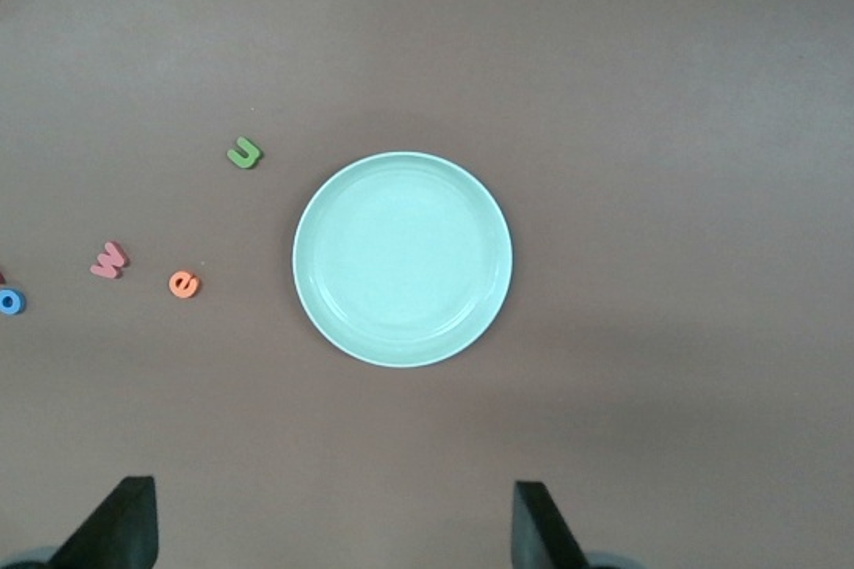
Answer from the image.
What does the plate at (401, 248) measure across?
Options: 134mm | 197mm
197mm

